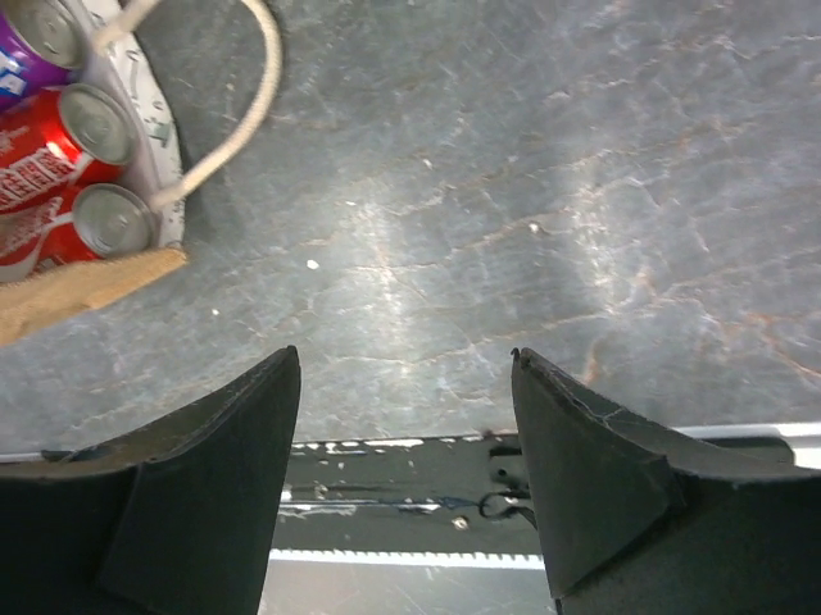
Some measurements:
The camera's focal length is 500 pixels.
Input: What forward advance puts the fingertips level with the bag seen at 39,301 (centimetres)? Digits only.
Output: 10.6
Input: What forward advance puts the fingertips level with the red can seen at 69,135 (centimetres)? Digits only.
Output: 19.6
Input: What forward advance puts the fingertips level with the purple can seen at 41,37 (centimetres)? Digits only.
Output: 24.7
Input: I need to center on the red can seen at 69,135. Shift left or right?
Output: left
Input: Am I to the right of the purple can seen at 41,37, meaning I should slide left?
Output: Yep.
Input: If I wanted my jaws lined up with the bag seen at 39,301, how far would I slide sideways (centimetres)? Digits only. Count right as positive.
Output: -21.5
